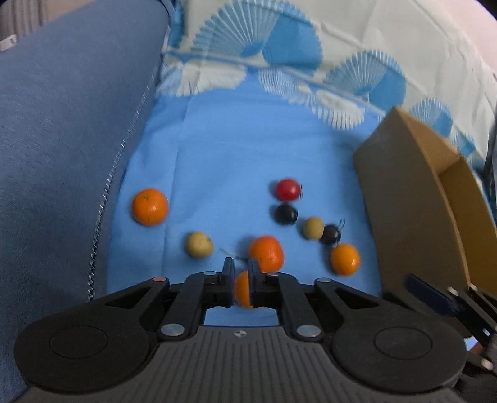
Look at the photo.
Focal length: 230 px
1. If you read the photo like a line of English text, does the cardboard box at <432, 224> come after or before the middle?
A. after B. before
A.
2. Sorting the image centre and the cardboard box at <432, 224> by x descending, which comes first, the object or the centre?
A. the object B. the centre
A.
